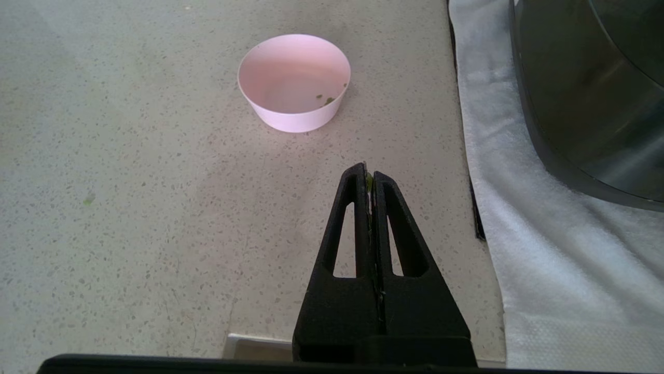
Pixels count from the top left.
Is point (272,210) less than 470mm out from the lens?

Yes

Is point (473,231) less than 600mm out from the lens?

Yes

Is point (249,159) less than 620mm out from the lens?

Yes

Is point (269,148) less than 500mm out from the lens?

Yes

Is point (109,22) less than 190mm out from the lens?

No

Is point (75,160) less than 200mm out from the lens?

No

